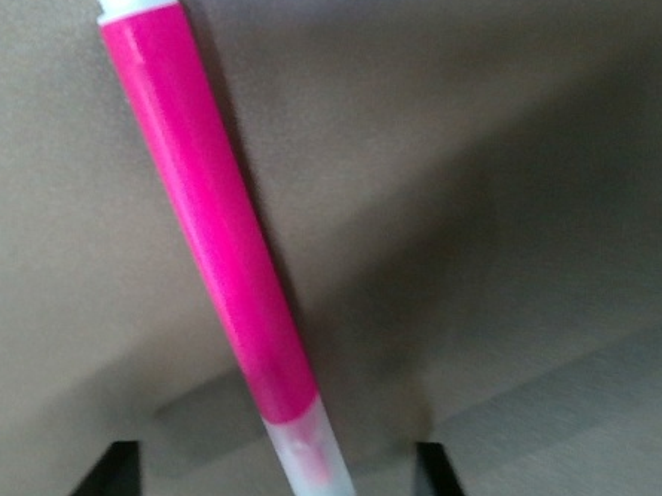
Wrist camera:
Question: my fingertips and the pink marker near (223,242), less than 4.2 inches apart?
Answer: yes

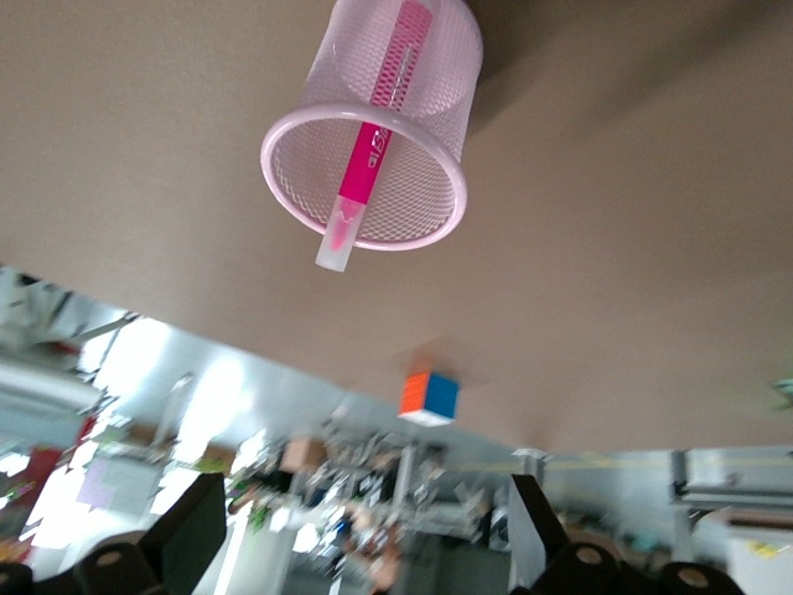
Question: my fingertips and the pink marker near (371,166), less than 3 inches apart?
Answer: no

